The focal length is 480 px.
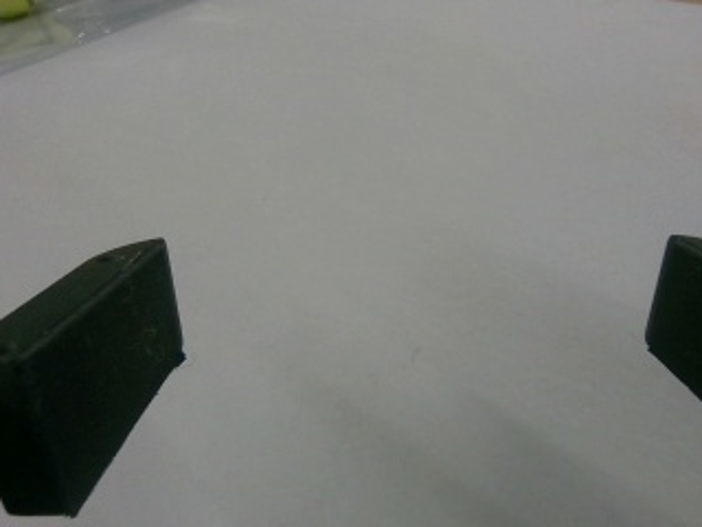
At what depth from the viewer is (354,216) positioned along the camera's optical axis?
19.5cm

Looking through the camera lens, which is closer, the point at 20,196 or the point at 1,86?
the point at 20,196

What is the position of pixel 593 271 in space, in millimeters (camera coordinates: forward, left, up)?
(158, -83, -3)

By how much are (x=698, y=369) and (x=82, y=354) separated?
0.094 meters

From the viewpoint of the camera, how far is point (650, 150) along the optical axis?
0.198m

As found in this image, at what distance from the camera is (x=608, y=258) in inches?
6.34

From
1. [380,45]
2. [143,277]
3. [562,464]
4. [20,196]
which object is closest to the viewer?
[143,277]

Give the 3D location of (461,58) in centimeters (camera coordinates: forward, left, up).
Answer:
(28.7, -6.8, 12.6)

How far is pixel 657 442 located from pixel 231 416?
11.5cm

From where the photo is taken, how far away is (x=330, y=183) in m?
0.213

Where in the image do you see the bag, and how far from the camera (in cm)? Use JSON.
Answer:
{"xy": [14, 34], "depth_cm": 41.6}

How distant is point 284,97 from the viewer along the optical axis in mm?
275

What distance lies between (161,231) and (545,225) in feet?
0.507

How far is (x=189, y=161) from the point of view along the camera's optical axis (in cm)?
23.8

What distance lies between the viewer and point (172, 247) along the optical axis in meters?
0.197

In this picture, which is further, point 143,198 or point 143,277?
point 143,198

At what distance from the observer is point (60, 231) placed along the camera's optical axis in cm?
21.1

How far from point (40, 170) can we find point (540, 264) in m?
0.243
